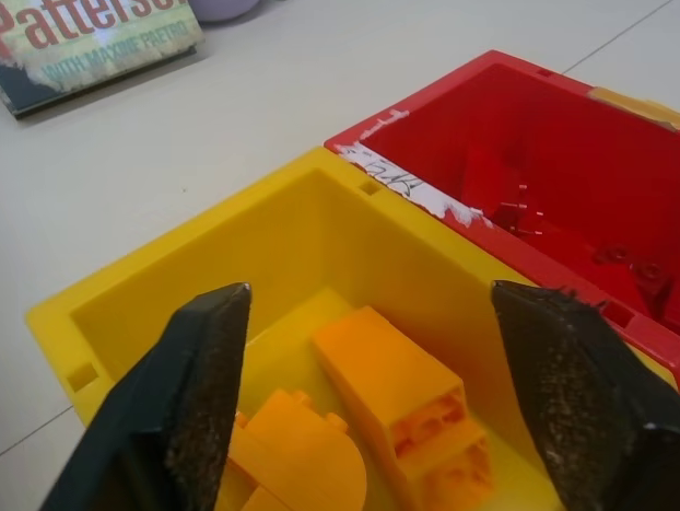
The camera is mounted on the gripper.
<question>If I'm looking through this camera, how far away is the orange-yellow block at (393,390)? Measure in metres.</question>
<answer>0.14 metres</answer>
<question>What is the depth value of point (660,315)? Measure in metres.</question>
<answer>0.19 metres</answer>
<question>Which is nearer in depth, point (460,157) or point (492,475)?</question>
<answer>point (492,475)</answer>
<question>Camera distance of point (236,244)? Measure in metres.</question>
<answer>0.15 metres</answer>
